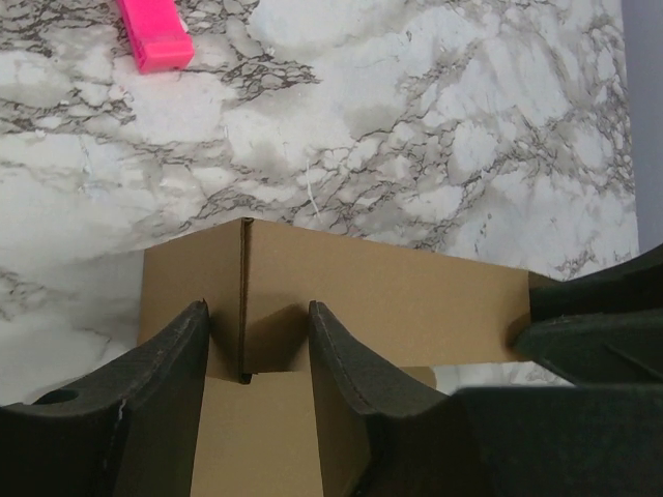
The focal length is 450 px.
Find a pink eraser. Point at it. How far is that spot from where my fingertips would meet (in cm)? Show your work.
Where the fingertips would meet: at (257, 310), depth ≈ 14.9 cm
Pink eraser: at (161, 41), depth ≈ 20.3 cm
Ahead = object depth - fingertip depth = 20.3 - 14.9 = 5.4 cm
Right of the fingertips ≈ -4.7 cm
Down from the fingertips ≈ -11.5 cm
Total distance = √(ahead² + right² + down²) = √(5.4² + (-4.7)² + (-11.5)²) = 13.5 cm
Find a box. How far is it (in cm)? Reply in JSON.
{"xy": [432, 308], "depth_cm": 18.9}
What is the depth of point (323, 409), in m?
0.098
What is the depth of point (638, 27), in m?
0.595
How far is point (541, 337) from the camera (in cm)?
20.8
